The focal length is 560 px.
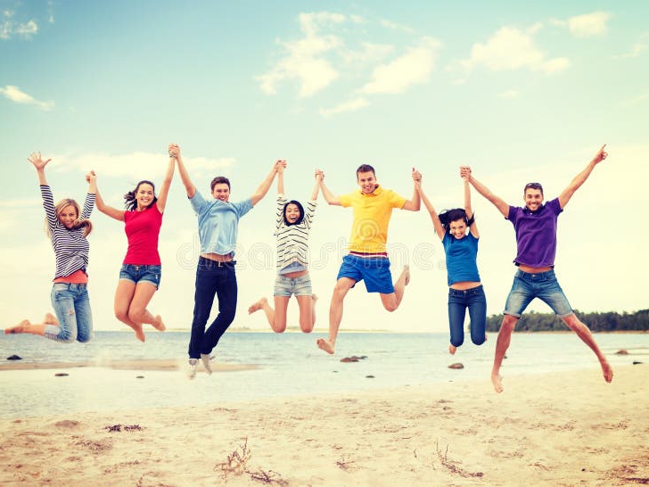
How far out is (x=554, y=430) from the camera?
19.7 meters

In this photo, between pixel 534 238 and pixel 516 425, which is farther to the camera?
pixel 516 425

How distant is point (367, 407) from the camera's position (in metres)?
23.8

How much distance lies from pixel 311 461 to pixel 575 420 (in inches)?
418

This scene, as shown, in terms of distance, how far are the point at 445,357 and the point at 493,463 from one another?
52.5m

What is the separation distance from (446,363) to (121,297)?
51.1 metres

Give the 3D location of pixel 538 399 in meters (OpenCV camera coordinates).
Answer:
(9.41, 6.84, 24.63)

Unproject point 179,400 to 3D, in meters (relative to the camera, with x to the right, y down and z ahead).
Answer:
(-7.74, 8.35, 29.49)

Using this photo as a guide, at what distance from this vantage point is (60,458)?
627 inches

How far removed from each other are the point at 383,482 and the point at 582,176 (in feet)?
31.8

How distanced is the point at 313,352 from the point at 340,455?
5748 cm

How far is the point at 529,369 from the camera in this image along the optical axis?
45.7 meters

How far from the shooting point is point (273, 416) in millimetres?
21819

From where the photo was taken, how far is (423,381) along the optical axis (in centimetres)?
3860

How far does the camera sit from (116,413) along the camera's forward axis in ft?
73.1

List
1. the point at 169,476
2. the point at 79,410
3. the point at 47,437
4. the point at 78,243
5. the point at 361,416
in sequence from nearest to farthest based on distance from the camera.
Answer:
the point at 78,243 → the point at 169,476 → the point at 47,437 → the point at 361,416 → the point at 79,410

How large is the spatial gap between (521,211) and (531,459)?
35.1 ft

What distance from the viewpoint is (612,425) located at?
20.1 m

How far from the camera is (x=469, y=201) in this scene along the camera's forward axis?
976 centimetres

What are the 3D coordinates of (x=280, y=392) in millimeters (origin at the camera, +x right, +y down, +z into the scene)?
(-2672, 8970, 33510)

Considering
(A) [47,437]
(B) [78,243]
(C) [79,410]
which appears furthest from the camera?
(C) [79,410]

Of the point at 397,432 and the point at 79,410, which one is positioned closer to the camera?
the point at 397,432

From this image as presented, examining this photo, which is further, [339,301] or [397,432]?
[397,432]
